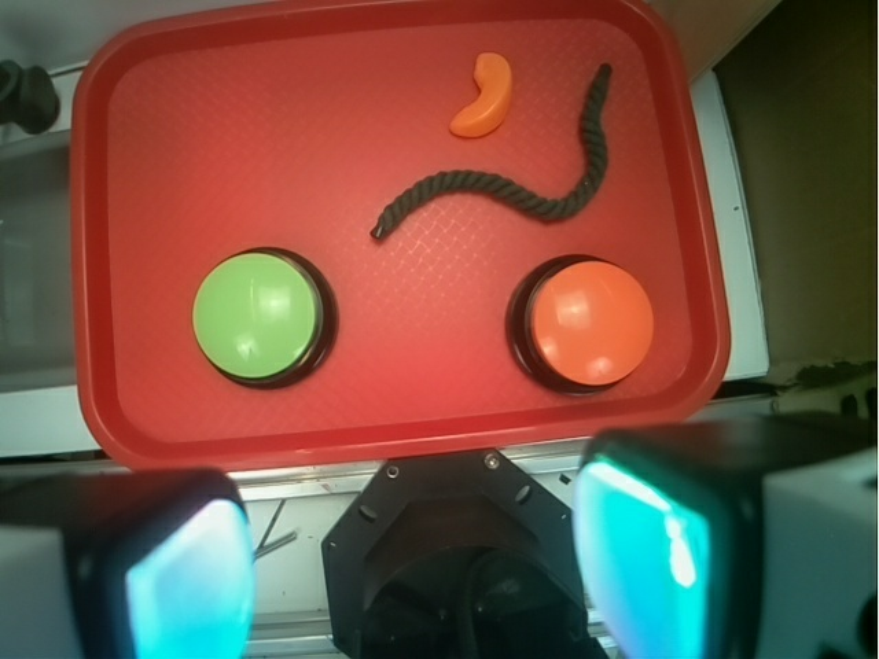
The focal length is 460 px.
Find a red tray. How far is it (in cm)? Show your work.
Location: (139, 398)
Opposite edges: (73, 252), (707, 196)
Apparent size = sqrt((707 - 73)^2 + (252 - 196)^2) = 636 px
Real size ≈ 43.4 cm
Depth = focal length * real size / apparent size = 460 * 43.4 / 636 = 31.4 cm
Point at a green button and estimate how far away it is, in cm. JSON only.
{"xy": [258, 316], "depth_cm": 26.8}
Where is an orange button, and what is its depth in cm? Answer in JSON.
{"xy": [589, 320], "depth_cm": 26.2}
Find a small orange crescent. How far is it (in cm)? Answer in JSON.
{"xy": [496, 96], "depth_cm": 29.6}
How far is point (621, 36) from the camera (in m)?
0.315
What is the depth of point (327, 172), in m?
0.307
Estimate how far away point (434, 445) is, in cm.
28.6
